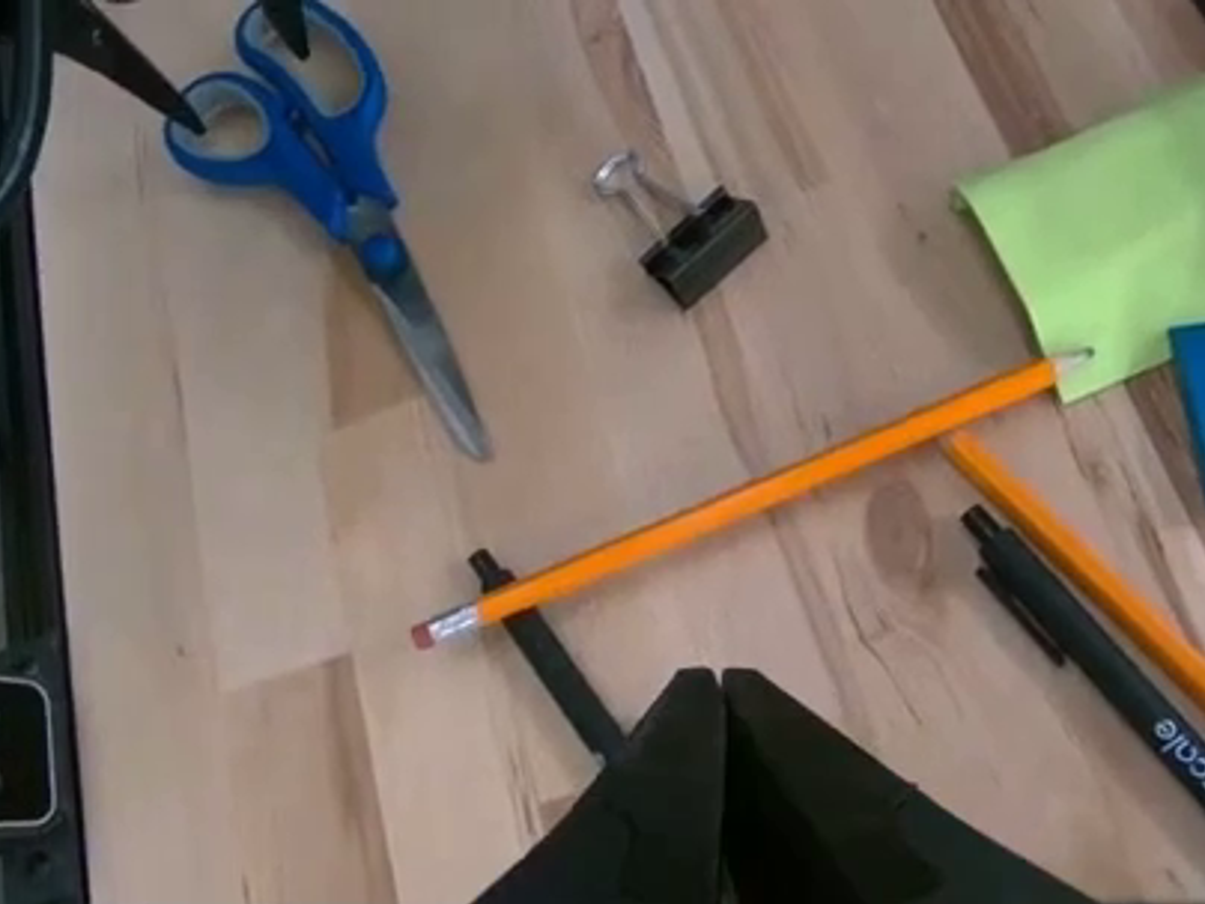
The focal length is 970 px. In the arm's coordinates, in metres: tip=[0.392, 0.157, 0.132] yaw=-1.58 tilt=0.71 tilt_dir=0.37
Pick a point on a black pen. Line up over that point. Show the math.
Black pen: pixel (1048, 610)
Spot straight below the gripper: (857, 776)
Offset right in the picture ≈ 0.047 m
Offset up in the picture ≈ 0.037 m
Picture right, in the arm's axes = (cos(yaw), sin(yaw)) = (cos(-1.58), sin(-1.58)) = (-0.009, -1.000)
Picture up, in the arm's axes = (-sin(yaw), cos(yaw)) = (1.000, -0.009)
Move = offset right * picture right + offset up * picture up = 0.047 * (-0.009, -1.000) + 0.037 * (1.000, -0.009) = (0.037, -0.047) m
New position = tip + move = (0.392, 0.157) + (0.037, -0.047) = (0.429, 0.110) m
Distance to move = sqrt(0.037^2 + (-0.047)^2) = 0.060 m
Lined up before the move (within 0.02 m)? 0.060 >= 0.02, so no
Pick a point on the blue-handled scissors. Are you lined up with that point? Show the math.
Blue-handled scissors: pixel (311, 159)
Spot straight below the gripper: (857, 776)
Offset right in the picture ≈ -0.163 m
Offset up in the picture ≈ 0.199 m
Picture right, in the arm's axes = (cos(yaw), sin(yaw)) = (cos(-1.58), sin(-1.58)) = (-0.009, -1.000)
Picture up, in the arm's axes = (-sin(yaw), cos(yaw)) = (1.000, -0.009)
Move = offset right * picture right + offset up * picture up = -0.163 * (-0.009, -1.000) + 0.199 * (1.000, -0.009) = (0.200, 0.161) m
New position = tip + move = (0.392, 0.157) + (0.200, 0.161) = (0.592, 0.318) m
Distance to move = sqrt(0.200^2 + 0.161^2) = 0.257 m
Lined up (within 0.02 m)? 0.257 >= 0.02, so no
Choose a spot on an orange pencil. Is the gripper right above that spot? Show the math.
Orange pencil: pixel (1027, 383)
Spot straight below the gripper: (857, 776)
Offset right in the picture ≈ 0.047 m
Offset up in the picture ≈ 0.094 m
Picture right, in the arm's axes = (cos(yaw), sin(yaw)) = (cos(-1.58), sin(-1.58)) = (-0.009, -1.000)
Picture up, in the arm's axes = (-sin(yaw), cos(yaw)) = (1.000, -0.009)
Move = offset right * picture right + offset up * picture up = 0.047 * (-0.009, -1.000) + 0.094 * (1.000, -0.009) = (0.094, -0.048) m
New position = tip + move = (0.392, 0.157) + (0.094, -0.048) = (0.486, 0.109) m
Distance to move = sqrt(0.094^2 + (-0.048)^2) = 0.106 m
Lined up (within 0.02 m)? 0.106 >= 0.02, so no
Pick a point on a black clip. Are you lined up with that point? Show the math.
Black clip: pixel (696, 252)
Spot straight below the gripper: (857, 776)
Offset right in the picture ≈ -0.034 m
Offset up in the picture ≈ 0.143 m
Picture right, in the arm's axes = (cos(yaw), sin(yaw)) = (cos(-1.58), sin(-1.58)) = (-0.009, -1.000)
Picture up, in the arm's axes = (-sin(yaw), cos(yaw)) = (1.000, -0.009)
Move = offset right * picture right + offset up * picture up = -0.034 * (-0.009, -1.000) + 0.143 * (1.000, -0.009) = (0.143, 0.033) m
New position = tip + move = (0.392, 0.157) + (0.143, 0.033) = (0.535, 0.190) m
Distance to move = sqrt(0.143^2 + 0.033^2) = 0.147 m
Lined up (within 0.02 m)? 0.147 >= 0.02, so no
